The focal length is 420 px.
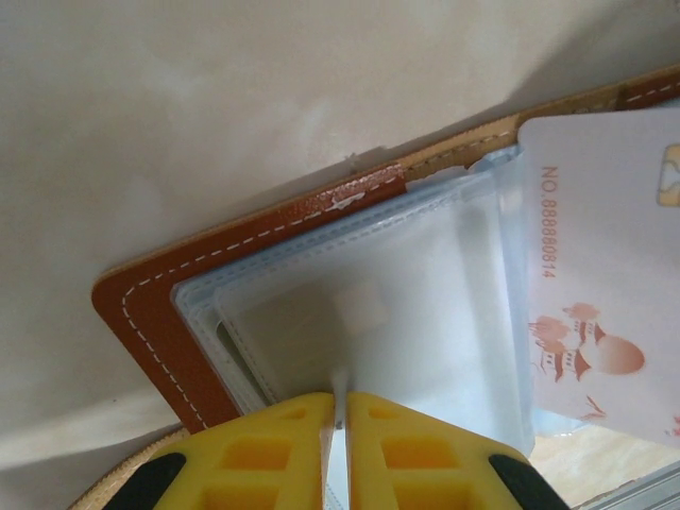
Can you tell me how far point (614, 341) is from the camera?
0.269 feet

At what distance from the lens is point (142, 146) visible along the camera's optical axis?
0.063 m

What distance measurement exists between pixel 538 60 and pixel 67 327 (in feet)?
0.321

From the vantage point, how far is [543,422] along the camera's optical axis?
0.114 m

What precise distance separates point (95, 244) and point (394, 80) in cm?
5.7

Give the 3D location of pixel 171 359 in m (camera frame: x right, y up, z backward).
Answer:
(-0.030, -0.019, -0.078)

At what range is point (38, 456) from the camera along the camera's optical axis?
0.085m

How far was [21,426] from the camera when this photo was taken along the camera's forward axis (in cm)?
8.1

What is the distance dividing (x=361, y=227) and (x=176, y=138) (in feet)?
0.108

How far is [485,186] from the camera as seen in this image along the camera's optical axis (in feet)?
0.244

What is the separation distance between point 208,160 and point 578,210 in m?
0.066

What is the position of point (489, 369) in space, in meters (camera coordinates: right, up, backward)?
(0.036, -0.025, -0.096)

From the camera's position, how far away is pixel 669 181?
66mm

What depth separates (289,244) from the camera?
0.073 metres

